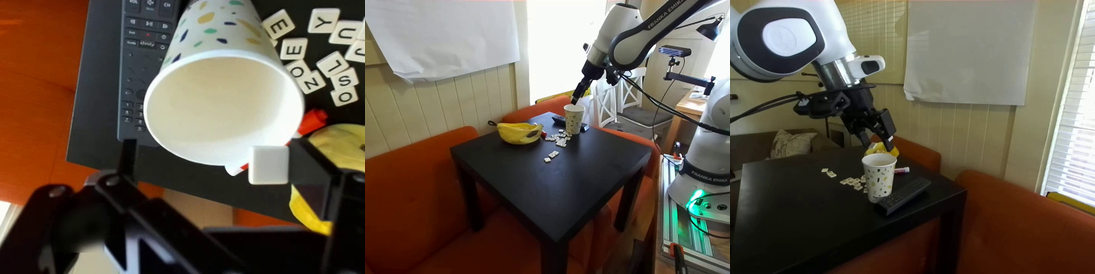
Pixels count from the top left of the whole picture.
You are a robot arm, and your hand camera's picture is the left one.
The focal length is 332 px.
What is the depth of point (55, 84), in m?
0.613
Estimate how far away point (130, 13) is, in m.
0.252
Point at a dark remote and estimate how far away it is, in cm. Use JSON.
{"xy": [150, 52], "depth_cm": 27.0}
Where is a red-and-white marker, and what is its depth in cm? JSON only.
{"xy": [312, 121], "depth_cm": 31.4}
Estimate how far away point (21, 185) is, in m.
0.579
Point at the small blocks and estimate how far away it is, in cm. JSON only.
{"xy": [353, 39], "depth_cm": 26.3}
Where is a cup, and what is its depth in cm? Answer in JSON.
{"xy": [224, 102], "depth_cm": 24.2}
